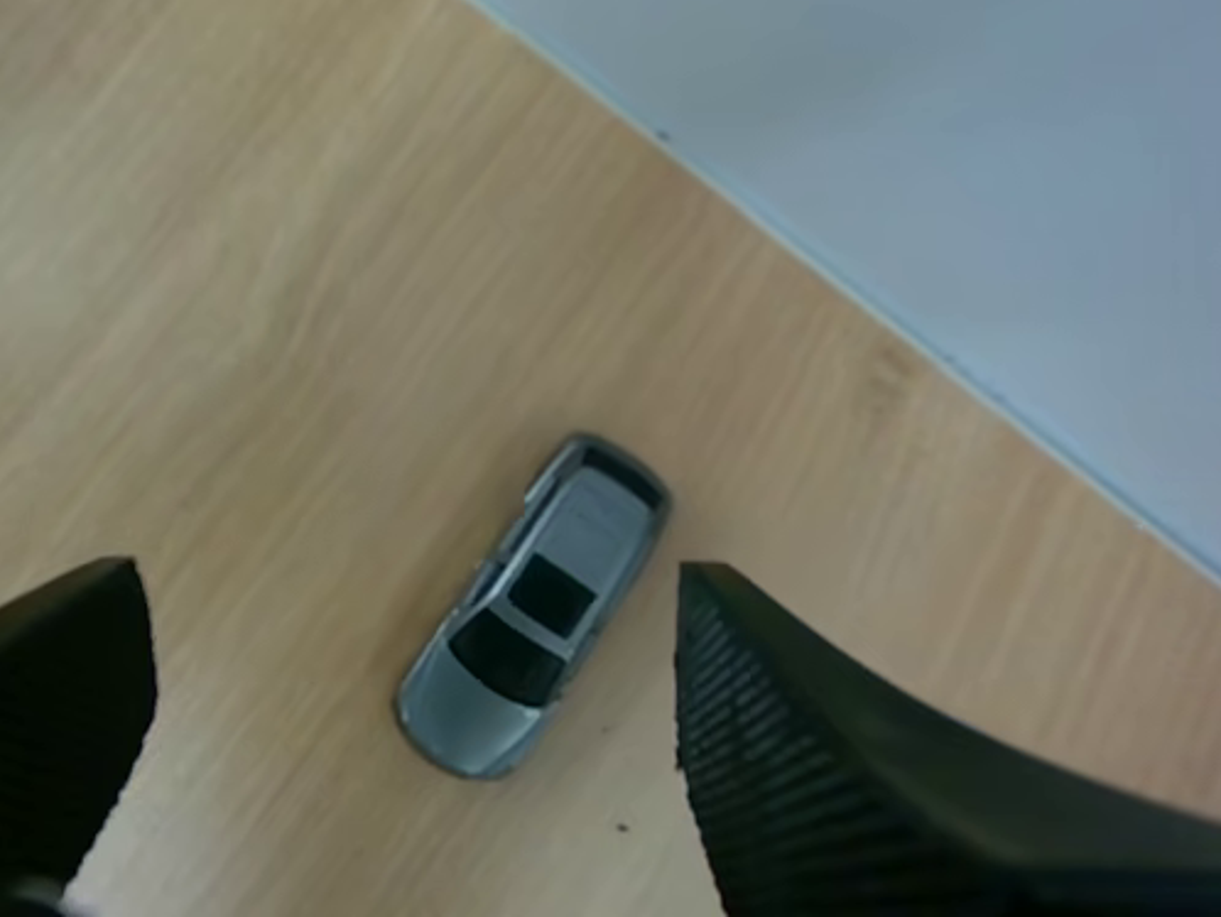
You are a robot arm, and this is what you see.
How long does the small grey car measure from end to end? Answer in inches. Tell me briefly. The longest side of the small grey car is approximately 2.6 inches.
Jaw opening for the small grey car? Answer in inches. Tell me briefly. A grasp on the small grey car requires a jaw opening of about 1.0 inches.
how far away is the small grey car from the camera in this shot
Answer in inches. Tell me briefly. The distance between the lens and the small grey car is 6.6 inches.
